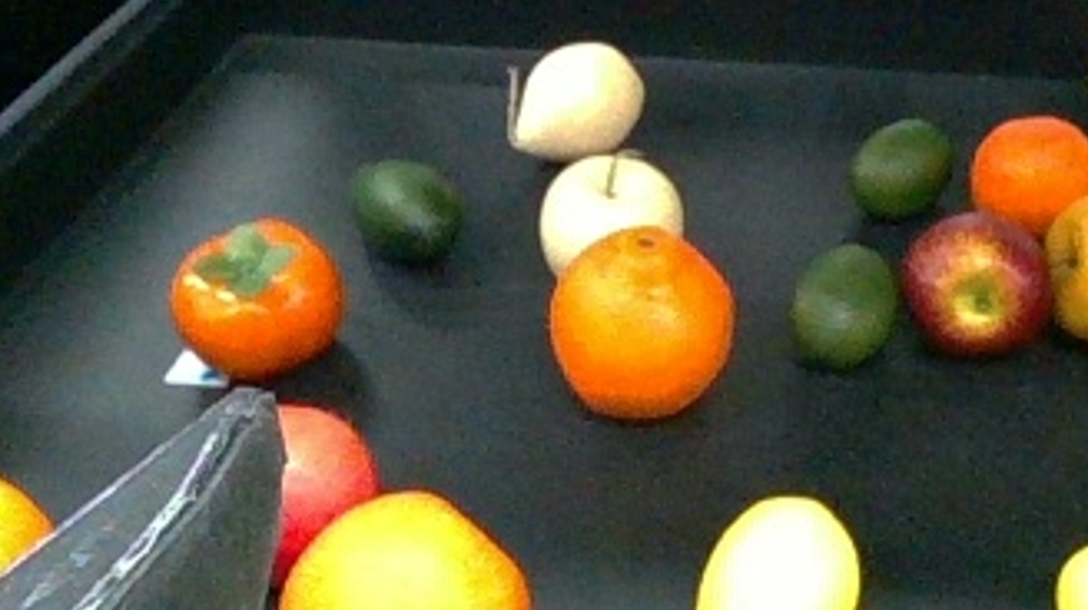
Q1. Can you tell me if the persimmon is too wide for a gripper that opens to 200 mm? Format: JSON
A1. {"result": false}

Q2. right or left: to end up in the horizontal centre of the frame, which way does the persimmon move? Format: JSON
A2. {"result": "right"}

